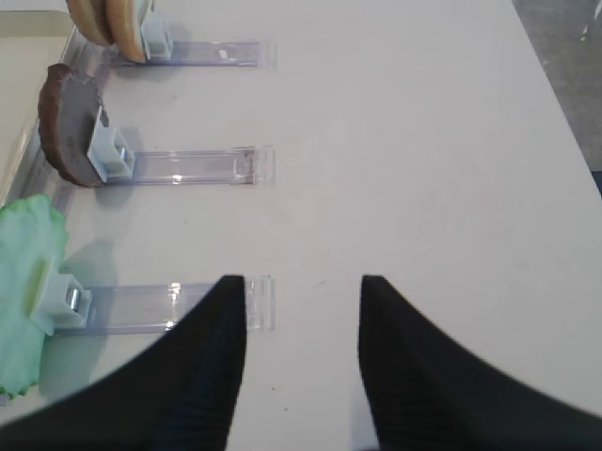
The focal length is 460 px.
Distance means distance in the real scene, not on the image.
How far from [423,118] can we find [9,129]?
37.3 centimetres

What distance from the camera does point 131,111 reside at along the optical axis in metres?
0.428

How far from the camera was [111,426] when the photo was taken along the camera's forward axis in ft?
0.184

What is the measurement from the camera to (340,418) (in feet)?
0.938

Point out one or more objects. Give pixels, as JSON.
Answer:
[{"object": "clear plastic rack", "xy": [188, 167]}]

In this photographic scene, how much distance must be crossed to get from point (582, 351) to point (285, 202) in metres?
0.235

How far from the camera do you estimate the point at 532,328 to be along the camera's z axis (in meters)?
0.320

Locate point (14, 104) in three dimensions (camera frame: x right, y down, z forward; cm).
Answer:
(-26.7, -9.8, 42.8)

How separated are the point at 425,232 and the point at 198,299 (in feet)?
0.592

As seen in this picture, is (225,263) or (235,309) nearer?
(235,309)

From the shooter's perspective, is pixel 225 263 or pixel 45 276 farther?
pixel 225 263

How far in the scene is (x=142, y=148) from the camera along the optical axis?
403 mm

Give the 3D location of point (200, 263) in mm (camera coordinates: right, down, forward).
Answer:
(-77, 39, 343)

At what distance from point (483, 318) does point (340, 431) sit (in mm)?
125

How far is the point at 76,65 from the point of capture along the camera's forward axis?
456 millimetres

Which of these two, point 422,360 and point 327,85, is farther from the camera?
point 327,85

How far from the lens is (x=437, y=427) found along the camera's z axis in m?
0.062

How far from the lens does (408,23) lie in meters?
0.510
